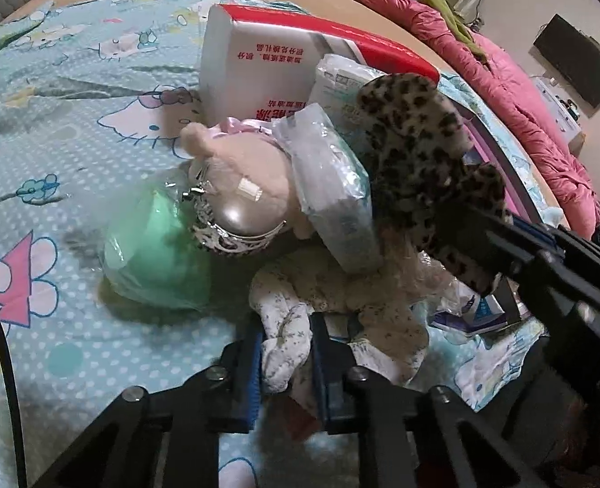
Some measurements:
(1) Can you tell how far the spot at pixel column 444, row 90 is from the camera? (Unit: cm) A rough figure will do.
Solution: 46
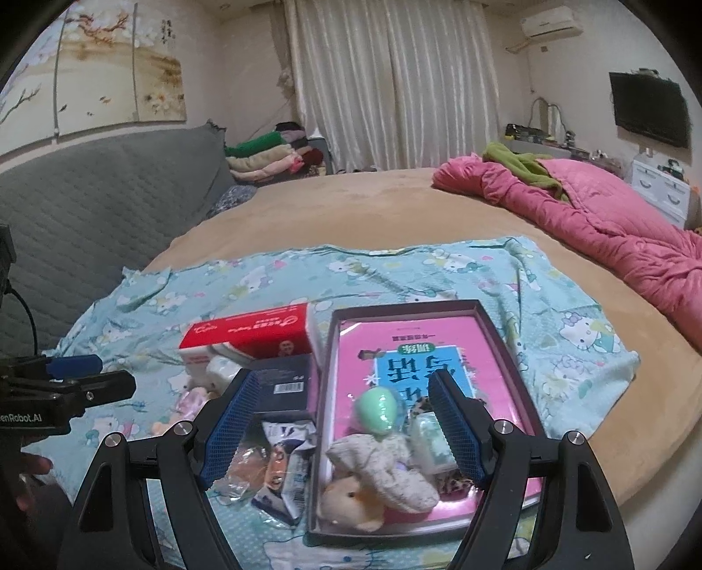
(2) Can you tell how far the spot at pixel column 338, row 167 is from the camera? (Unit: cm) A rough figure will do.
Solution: 261
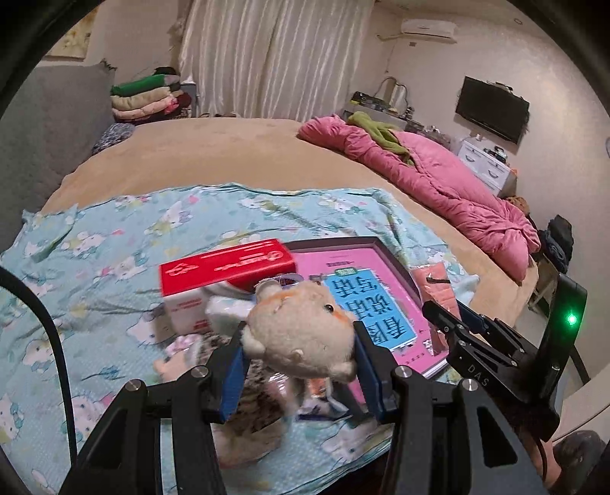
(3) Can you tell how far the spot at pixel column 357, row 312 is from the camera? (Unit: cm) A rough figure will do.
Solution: 36
